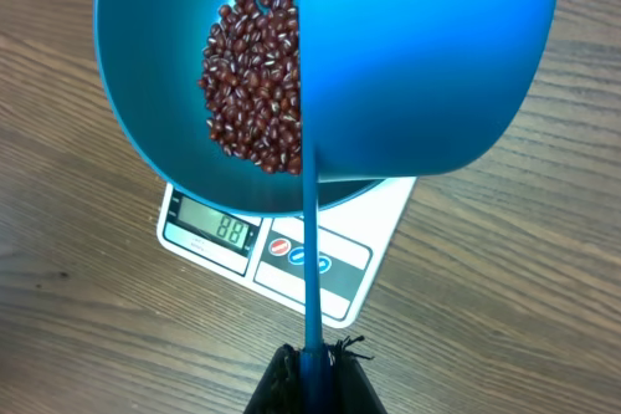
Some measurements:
To face the blue bowl near (149, 31) head-on, the hand should translate 4 inches left and 3 inches up.
Distance from the claw tips to the scale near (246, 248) is estimated at 7 inches.
The separation between the fingertips and the display near (199, 216) measures 8 inches.
In the pointing direction, the distance still to close between the jaws and the blue bowl near (149, 31) is 6 inches.
